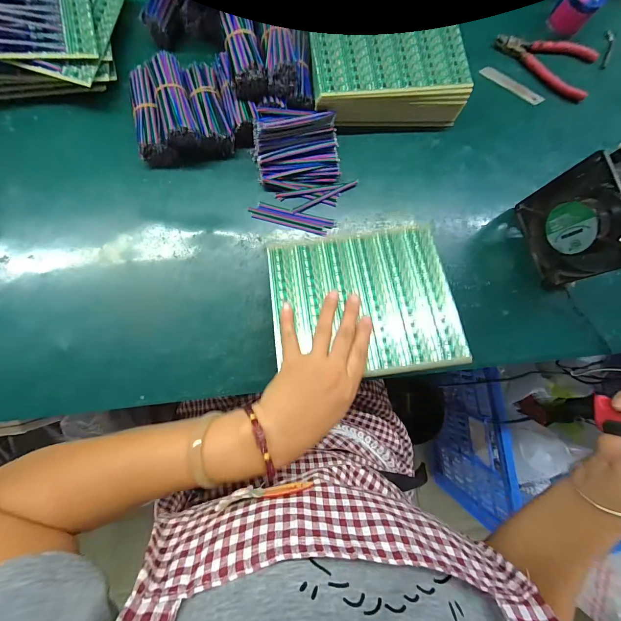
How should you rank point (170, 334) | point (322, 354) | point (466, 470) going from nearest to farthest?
point (322, 354), point (170, 334), point (466, 470)

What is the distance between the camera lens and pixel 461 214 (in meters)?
0.410

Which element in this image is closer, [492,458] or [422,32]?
[422,32]

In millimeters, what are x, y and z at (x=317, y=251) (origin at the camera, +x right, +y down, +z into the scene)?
(8, -69, 360)

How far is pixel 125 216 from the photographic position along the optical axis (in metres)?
0.377

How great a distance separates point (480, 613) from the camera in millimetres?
192

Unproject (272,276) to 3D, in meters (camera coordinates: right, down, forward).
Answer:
(-0.044, -0.039, 0.353)

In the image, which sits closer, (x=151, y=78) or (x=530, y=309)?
(x=151, y=78)

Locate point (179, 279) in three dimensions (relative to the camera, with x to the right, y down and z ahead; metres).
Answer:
(-0.156, -0.037, 0.365)

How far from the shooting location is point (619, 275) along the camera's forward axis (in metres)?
0.408

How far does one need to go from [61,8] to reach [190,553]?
568 mm

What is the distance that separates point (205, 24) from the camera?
0.397 m

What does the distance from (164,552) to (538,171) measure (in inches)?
23.70

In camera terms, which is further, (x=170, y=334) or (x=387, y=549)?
(x=170, y=334)

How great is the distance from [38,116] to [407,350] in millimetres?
522

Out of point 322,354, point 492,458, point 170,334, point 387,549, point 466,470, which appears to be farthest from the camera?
point 466,470

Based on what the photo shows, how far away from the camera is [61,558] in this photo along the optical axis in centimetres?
21.6

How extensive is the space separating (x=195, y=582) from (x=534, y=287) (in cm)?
46.5

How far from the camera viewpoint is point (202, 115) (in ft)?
1.183

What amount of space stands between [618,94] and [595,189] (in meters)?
0.284

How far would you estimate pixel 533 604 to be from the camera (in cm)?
19.2

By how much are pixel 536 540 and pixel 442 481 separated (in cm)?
72.9

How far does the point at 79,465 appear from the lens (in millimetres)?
252
